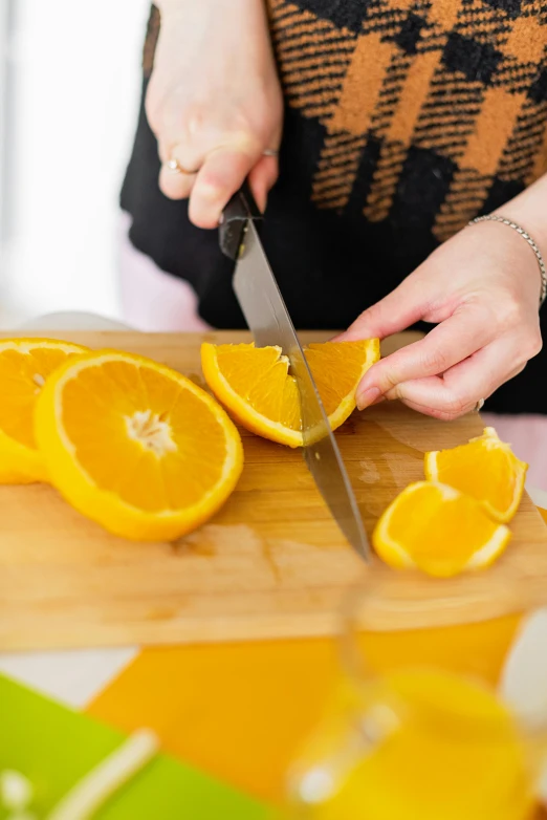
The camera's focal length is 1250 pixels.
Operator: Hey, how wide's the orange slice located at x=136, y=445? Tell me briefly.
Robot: The orange slice located at x=136, y=445: about 0.078 m.
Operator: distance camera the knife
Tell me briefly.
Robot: Depth: 0.520 m.
